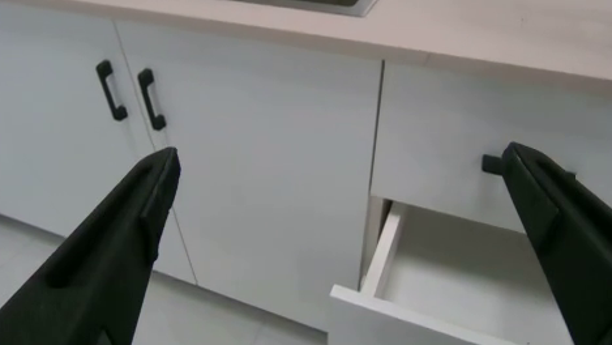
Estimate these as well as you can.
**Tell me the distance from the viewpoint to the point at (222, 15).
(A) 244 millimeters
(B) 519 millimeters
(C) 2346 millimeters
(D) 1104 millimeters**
B

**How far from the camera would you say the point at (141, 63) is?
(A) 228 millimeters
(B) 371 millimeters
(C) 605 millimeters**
C

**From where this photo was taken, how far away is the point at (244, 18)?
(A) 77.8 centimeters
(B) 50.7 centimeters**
B

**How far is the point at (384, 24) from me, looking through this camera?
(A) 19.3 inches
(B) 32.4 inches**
A

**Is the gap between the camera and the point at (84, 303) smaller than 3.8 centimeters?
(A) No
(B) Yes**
A

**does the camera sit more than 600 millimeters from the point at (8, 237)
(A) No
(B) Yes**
B

